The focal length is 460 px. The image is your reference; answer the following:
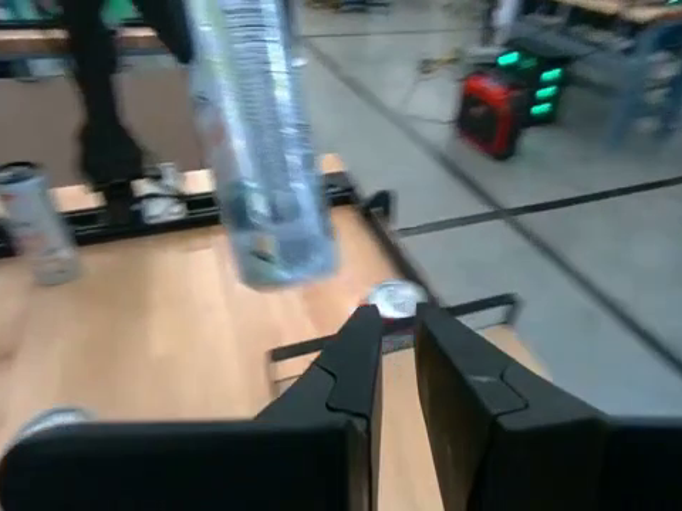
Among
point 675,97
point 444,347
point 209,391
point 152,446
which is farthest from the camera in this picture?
point 675,97

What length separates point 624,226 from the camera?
2.299 meters

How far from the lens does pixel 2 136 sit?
1723 millimetres

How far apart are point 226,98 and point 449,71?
4251mm

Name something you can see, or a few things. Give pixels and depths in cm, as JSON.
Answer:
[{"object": "red toolbox", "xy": [498, 107], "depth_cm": 269.6}]

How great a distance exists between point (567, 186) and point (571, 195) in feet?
0.299

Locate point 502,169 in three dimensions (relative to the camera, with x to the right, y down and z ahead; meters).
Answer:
(0.958, -0.510, 2.719)

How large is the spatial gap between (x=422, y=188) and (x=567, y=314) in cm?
103.7

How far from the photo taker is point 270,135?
233 mm

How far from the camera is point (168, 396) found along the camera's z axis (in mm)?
490

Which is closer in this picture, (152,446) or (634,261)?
(152,446)

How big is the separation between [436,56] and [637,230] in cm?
286.1

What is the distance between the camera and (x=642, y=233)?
2257mm

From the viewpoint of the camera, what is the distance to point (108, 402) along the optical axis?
48.1 centimetres

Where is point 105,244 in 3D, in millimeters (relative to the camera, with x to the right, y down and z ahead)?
(-352, -16, 697)

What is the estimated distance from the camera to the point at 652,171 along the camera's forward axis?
277.2cm

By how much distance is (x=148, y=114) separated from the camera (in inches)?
62.27

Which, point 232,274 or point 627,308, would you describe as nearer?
point 232,274
